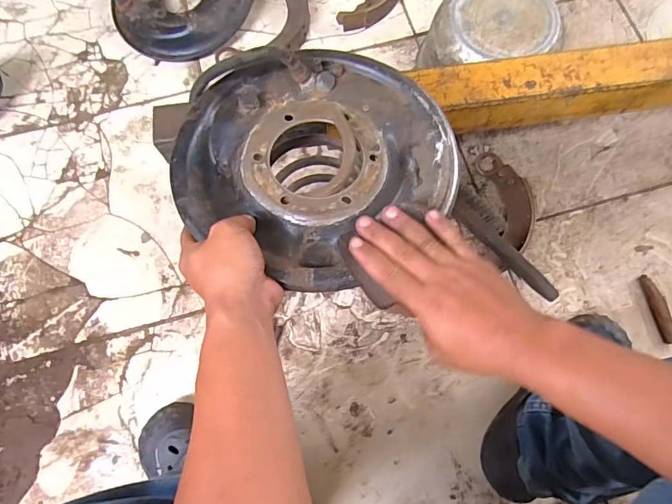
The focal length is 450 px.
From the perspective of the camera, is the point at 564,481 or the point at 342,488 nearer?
the point at 564,481

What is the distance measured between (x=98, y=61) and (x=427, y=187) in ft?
2.35

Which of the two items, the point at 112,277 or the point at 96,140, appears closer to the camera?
the point at 112,277

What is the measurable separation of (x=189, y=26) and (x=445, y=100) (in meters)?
0.49

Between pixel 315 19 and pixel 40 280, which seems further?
pixel 315 19

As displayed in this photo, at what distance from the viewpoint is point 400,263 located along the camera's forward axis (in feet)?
1.21

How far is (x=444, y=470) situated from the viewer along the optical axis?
0.63 metres

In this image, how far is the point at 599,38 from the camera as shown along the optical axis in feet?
2.74

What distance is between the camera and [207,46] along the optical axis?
814 mm

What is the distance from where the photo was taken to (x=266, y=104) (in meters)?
0.47

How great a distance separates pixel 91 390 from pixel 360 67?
1.955ft

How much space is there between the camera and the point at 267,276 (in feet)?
1.20

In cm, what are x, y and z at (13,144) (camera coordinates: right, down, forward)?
(-56.3, -18.7, 78.8)

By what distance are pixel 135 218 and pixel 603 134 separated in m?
0.81

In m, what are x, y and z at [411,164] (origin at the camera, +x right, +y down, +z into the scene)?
(0.077, -0.089, 0.462)

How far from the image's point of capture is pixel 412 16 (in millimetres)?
839

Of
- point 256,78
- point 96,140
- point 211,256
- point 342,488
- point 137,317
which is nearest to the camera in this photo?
point 211,256

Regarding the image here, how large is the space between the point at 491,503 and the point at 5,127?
0.99m

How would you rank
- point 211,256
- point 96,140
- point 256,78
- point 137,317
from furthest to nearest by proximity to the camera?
point 96,140
point 137,317
point 256,78
point 211,256

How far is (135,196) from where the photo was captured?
0.76m

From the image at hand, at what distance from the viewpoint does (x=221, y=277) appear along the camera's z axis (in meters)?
0.34

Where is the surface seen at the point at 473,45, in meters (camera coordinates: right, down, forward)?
(0.207, -0.312, 0.681)

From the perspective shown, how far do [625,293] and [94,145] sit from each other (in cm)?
90.9
